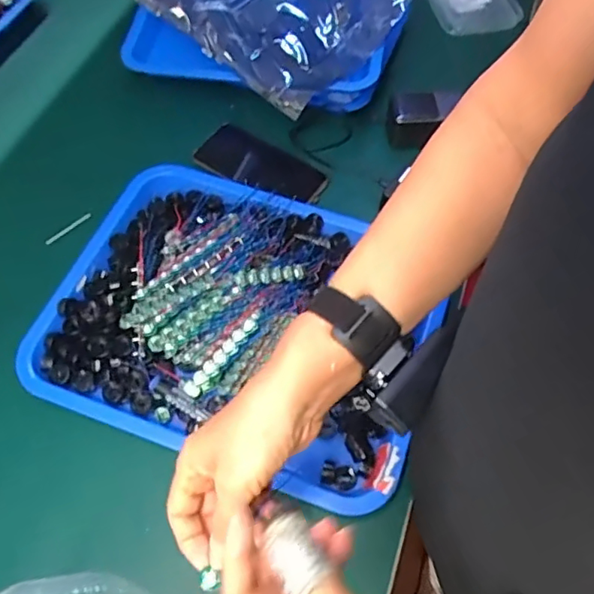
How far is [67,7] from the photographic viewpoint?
822 mm

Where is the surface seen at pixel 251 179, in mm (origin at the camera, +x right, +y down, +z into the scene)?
(-56, -146, 696)

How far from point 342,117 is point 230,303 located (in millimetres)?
331

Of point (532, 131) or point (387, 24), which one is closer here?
point (532, 131)

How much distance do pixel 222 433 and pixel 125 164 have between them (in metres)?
0.613

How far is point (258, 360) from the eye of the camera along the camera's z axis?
0.558 metres

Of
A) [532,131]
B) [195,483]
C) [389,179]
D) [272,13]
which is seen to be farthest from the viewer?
[272,13]

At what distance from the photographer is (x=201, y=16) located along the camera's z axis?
2.357ft

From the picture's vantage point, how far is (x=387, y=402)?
0.355 meters

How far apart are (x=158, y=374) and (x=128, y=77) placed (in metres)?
0.464

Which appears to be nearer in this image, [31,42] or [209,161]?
[209,161]

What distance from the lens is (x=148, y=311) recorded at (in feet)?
1.788

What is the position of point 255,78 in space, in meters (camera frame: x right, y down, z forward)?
(-0.050, -0.265, 0.678)

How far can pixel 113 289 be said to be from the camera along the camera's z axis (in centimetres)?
60.3

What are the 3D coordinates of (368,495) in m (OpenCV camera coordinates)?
(0.063, 0.174, 0.499)

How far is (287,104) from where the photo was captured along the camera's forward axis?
664mm

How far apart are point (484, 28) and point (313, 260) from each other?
0.498m

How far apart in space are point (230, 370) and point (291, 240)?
0.548ft

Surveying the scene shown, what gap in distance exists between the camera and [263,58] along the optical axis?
683 millimetres

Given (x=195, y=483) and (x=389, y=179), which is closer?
(x=195, y=483)

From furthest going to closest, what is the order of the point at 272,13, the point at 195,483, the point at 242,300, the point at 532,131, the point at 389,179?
the point at 272,13 > the point at 389,179 > the point at 242,300 > the point at 195,483 > the point at 532,131

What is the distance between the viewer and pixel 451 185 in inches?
13.34

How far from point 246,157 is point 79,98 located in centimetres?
25.3
